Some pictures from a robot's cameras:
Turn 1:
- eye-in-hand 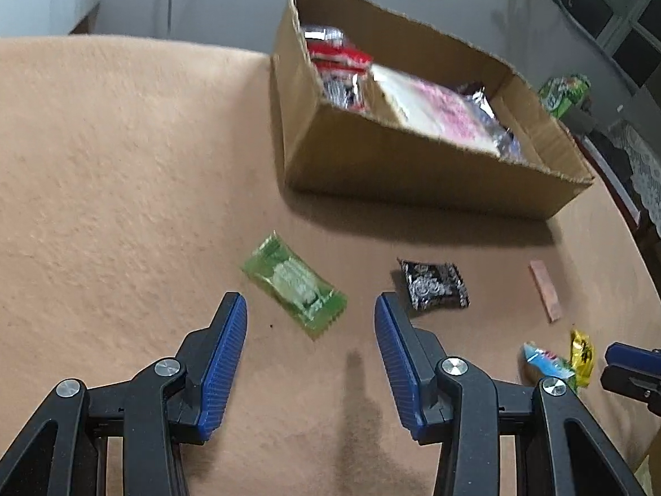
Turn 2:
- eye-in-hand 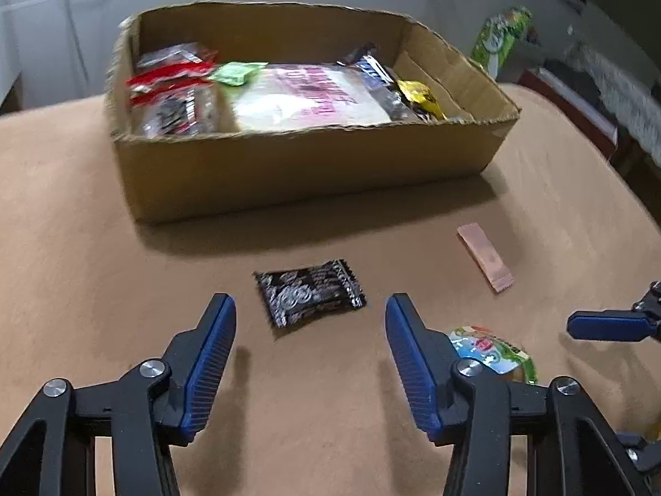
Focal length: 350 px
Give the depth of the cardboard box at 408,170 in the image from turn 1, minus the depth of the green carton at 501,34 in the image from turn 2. -0.552 meters
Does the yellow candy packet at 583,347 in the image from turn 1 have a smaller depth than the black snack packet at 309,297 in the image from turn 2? no
